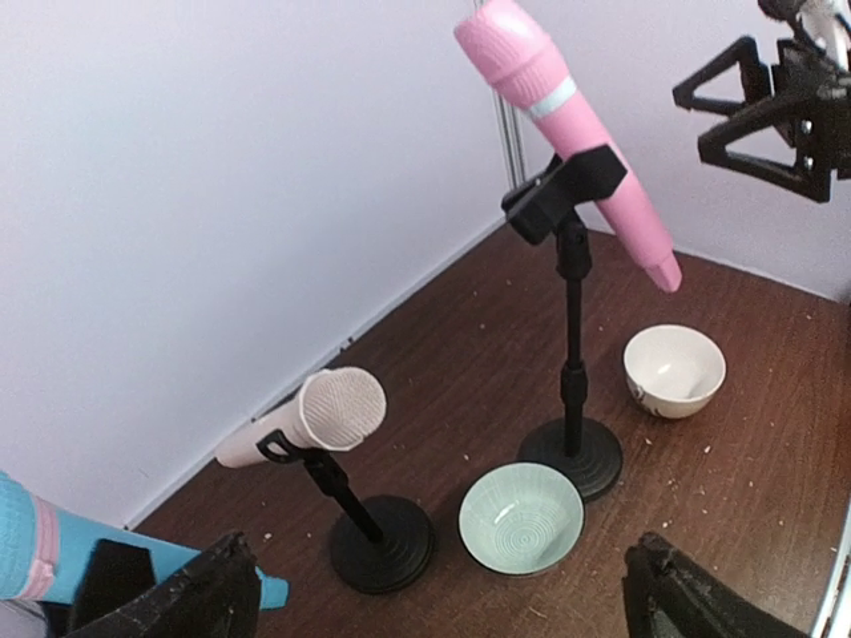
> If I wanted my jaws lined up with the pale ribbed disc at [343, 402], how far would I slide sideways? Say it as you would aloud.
six centimetres left
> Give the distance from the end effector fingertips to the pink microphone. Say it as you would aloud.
twenty-three centimetres
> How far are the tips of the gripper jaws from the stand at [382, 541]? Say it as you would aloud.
thirty-six centimetres
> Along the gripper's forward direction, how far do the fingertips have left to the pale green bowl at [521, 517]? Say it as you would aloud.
twenty-three centimetres
